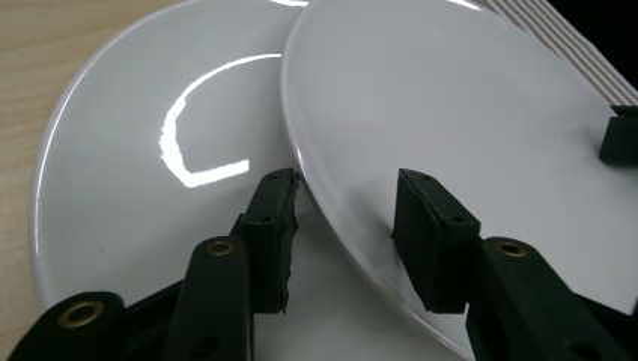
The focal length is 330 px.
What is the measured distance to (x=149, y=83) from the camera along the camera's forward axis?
11.6cm

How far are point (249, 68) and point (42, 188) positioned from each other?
91 mm

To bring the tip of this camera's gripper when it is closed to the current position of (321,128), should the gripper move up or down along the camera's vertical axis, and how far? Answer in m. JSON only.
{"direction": "up", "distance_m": 0.026}

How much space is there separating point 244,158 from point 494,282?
0.089 meters

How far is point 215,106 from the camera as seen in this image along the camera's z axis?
13.3cm

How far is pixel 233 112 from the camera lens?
0.446 feet

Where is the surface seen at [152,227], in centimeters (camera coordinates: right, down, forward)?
(-5.1, 1.4, 10.0)

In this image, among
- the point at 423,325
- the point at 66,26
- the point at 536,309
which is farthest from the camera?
the point at 66,26

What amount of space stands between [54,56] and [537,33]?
1.350 ft

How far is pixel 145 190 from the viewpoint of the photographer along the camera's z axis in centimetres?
10.6

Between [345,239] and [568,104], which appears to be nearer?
[345,239]

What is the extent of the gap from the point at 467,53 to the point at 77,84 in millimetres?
191

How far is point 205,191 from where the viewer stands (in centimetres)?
10.7

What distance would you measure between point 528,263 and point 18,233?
0.443 feet

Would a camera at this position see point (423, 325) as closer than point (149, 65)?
Yes

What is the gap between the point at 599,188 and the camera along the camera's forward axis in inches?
6.66

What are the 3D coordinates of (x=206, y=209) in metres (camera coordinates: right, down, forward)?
(-0.035, 0.009, 0.103)

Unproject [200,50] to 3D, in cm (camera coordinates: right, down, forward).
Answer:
(-4.8, -5.3, 13.3)

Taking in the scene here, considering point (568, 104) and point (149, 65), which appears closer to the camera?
point (149, 65)

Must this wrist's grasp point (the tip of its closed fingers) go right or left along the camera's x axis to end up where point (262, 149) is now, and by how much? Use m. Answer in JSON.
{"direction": "left", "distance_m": 0.031}

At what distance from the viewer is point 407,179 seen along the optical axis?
0.090 m

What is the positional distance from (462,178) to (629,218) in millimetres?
94

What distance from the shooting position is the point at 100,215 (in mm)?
93

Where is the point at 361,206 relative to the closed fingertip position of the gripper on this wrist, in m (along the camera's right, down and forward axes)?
(0.004, 0.001, -0.012)

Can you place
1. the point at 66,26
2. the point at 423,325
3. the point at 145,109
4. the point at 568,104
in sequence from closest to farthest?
the point at 423,325 < the point at 145,109 < the point at 66,26 < the point at 568,104

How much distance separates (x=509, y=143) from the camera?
0.561ft

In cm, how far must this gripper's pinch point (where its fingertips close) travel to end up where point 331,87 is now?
4.7
